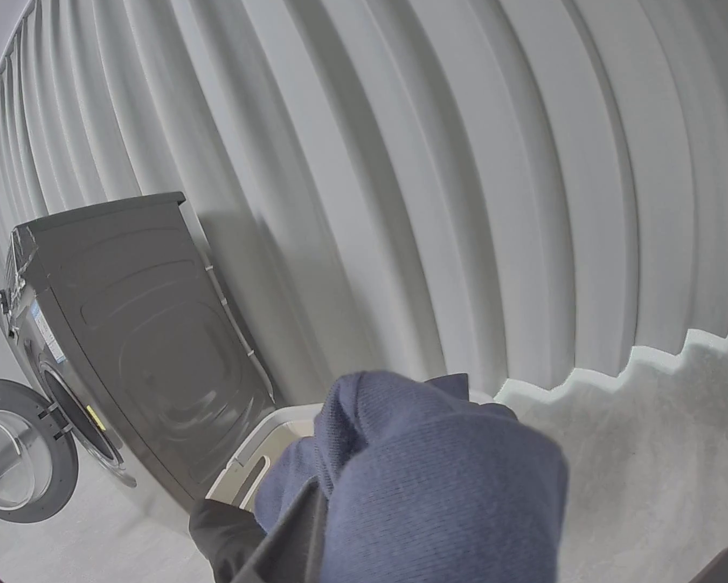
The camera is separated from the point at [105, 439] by 15.2 inches.
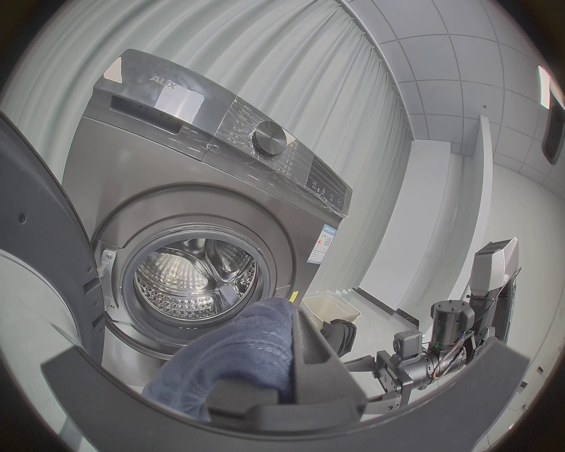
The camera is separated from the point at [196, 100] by 6.3 inches.
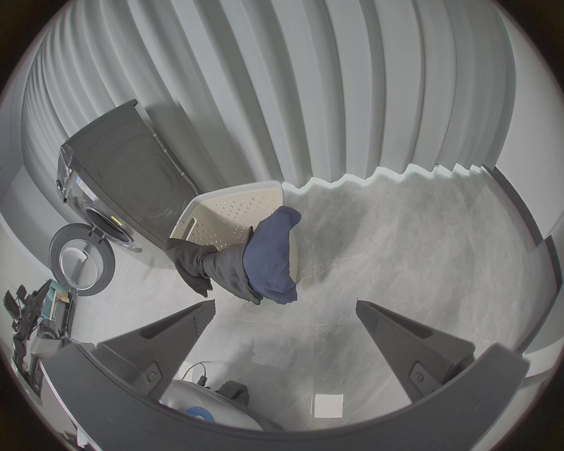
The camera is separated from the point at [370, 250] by 23.2 inches.
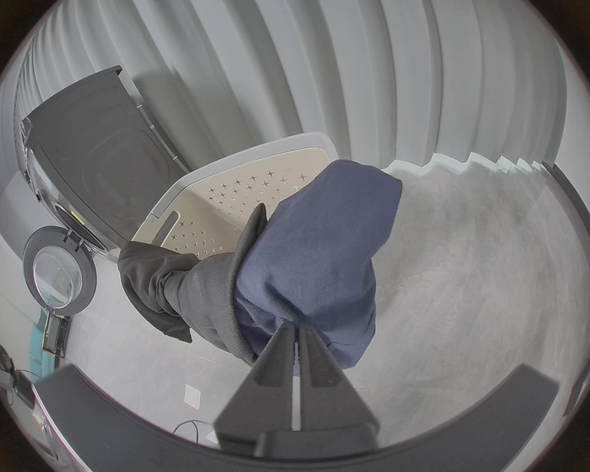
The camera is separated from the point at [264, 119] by 21.5 inches.
